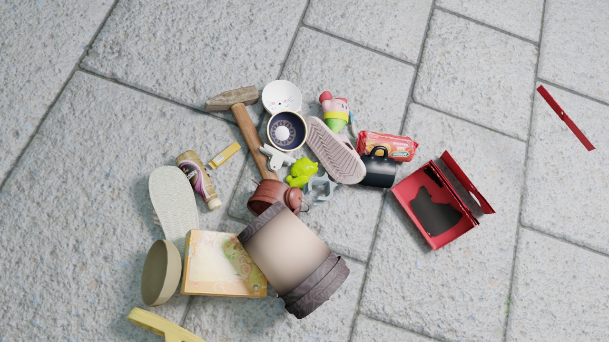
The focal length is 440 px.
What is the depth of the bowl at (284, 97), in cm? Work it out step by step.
Endpoints: (261, 97), (302, 97)
True size ≈ 11.6 cm
Apparent size = 302 - 261 = 41 px
Distance = focal length × true size / apparent size = 440 × 11.6 / 41 = 124.5 cm
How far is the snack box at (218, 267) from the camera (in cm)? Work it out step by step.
Endpoints: (181, 281), (267, 281)
True size ≈ 20.6 cm
Apparent size = 267 - 181 = 86 px
Distance = focal length × true size / apparent size = 440 × 20.6 / 86 = 105.4 cm
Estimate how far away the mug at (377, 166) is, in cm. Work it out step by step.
Endpoints: (377, 145), (377, 187)
True size ≈ 11.5 cm
Apparent size = 187 - 145 = 42 px
Distance = focal length × true size / apparent size = 440 × 11.5 / 42 = 120.5 cm
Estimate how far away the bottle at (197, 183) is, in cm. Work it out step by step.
Endpoints: (182, 152), (219, 208)
True size ≈ 17.1 cm
Apparent size = √((219 - 182)² + (208 - 152)²) = 67 px
Distance = focal length × true size / apparent size = 440 × 17.1 / 67 = 112.3 cm
